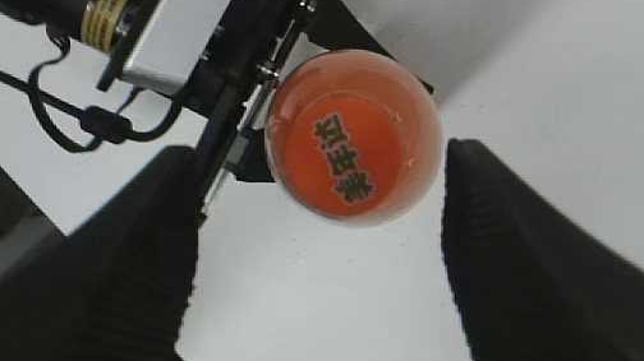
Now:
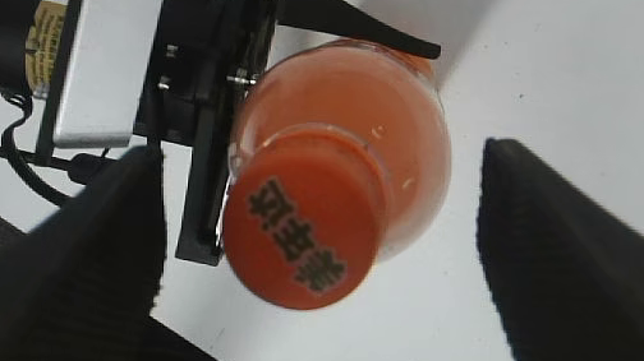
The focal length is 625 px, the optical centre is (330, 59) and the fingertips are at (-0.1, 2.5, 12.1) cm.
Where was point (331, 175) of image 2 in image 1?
[379, 119]
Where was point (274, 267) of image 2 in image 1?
[321, 178]
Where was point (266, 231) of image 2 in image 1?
[323, 150]
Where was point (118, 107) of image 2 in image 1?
[180, 60]
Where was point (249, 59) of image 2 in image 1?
[275, 56]
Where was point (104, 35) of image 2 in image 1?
out of view
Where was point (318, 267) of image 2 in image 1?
[354, 183]
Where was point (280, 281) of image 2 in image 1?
[323, 189]
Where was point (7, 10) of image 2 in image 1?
out of view
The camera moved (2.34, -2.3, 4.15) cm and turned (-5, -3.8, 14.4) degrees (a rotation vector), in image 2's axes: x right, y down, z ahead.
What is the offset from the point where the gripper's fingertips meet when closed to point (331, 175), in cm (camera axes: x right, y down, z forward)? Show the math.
In image 1: (379, 119)
Lens distortion: small
Corrected for the turn = (379, 119) rotated by (5, 3.8, -14.4) degrees = (427, 46)
Disparity in y = 46 - 175 = -129 px
Pixels from centre = 46 - 59 = -13 px
Depth = (focal length · move down - pixels from centre · move ahead) / disparity = (625 · (-2.3) - (-13) · 4.15) / (-129) = (-1437.5 - (-53.95)) / (-129) = -1383.55 / (-129) = 10.7 cm
Right of the camera = (x - centre x) · depth / focal length = (331 - 330) · 10.7 / 625 = 0.0 cm
Down from the camera = (y - centre y) · depth / focal length = (175 - 59) · 10.7 / 625 = 2.0 cm
From the fingertips = (right, down, depth) - fingertips = (0.0, 2.0, 10.7) - (-0.1, 2.5, 12.1) = (0.1, -0.5, -1.4) cm
Would the fingertips close on that exact spot? maybe
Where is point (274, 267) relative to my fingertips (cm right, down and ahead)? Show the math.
In image 1: (321, 178)
Lens distortion: small
Corrected for the turn = (321, 178) rotated by (5, 3.8, -14.4) degrees = (385, 116)
Disparity in y = 116 - 267 = -151 px
Pixels from centre = 116 - 59 = 57 px
Depth = (focal length · move down - pixels from centre · move ahead) / disparity = (625 · (-2.3) - 57 · 4.15) / (-151) = (-1437.5 - 236.55) / (-151) = -1674.05 / (-151) = 11.1 cm
Right of the camera = (x - centre x) · depth / focal length = (274 - 330) · 11.1 / 625 = -1.0 cm
Down from the camera = (y - centre y) · depth / focal length = (267 - 59) · 11.1 / 625 = 3.7 cm
From the fingertips = (right, down, depth) - fingertips = (-1.0, 3.7, 11.1) - (-0.1, 2.5, 12.1) = (-0.9, 1.2, -1.0) cm
Would the fingertips close on that exact spot? yes
